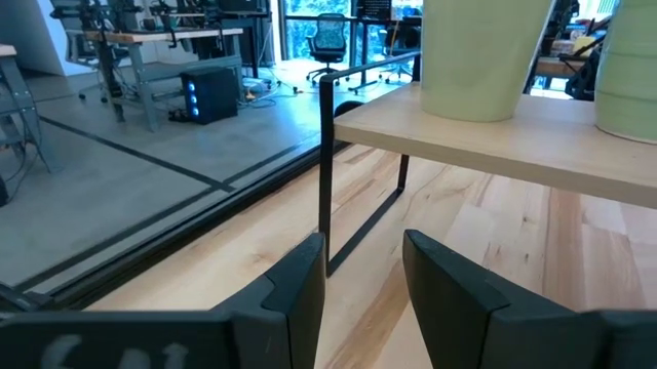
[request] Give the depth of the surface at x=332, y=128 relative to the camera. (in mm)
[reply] Roughly 246 millimeters
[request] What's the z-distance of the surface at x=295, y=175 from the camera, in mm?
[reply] Roughly 496 millimeters
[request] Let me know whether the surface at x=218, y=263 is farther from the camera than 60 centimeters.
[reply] No
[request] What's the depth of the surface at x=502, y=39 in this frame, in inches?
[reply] Roughly 8.9 inches
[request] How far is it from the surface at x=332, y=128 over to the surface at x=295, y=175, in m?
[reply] Roughly 0.257 meters
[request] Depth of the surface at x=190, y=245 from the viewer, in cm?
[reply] Roughly 35.3 centimeters
